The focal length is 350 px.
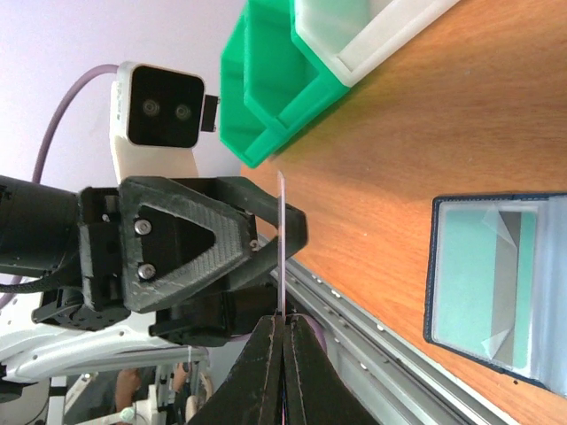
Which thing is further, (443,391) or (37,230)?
(443,391)

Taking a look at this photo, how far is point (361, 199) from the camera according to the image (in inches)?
12.99

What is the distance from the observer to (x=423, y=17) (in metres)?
0.230

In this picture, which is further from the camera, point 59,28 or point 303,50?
point 59,28

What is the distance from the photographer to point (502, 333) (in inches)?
7.65

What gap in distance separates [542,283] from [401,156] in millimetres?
140

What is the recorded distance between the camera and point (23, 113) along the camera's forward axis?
0.564 m

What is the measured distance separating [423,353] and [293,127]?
0.842ft

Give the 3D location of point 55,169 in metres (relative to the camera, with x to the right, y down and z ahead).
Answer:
(-0.392, -0.070, 0.600)

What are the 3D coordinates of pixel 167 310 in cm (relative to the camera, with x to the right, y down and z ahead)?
(-12.7, 11.3, 39.0)

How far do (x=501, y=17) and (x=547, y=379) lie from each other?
0.210 metres

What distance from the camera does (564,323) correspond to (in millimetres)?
165

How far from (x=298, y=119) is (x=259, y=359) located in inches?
13.17

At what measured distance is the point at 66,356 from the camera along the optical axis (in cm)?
39.6

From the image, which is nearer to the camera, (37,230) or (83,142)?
(37,230)

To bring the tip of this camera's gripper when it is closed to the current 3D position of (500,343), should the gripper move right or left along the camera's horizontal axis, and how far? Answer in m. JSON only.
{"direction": "right", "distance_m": 0.124}

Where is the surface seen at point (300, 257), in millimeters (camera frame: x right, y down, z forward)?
(24, 58, 428)

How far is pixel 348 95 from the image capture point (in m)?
0.359

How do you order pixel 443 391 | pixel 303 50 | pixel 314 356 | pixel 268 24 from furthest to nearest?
pixel 268 24, pixel 303 50, pixel 443 391, pixel 314 356

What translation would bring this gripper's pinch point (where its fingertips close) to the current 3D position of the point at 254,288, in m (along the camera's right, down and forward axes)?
(-0.034, 0.067, 0.352)

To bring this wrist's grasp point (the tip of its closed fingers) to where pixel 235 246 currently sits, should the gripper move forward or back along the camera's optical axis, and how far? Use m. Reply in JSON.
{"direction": "forward", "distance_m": 0.036}

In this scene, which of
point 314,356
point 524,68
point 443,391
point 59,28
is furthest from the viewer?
point 59,28

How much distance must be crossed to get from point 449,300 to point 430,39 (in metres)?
0.195

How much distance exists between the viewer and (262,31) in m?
0.418

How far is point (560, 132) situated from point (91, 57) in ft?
2.150

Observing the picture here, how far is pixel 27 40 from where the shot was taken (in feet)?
1.791

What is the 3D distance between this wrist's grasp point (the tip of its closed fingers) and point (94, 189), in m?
0.130
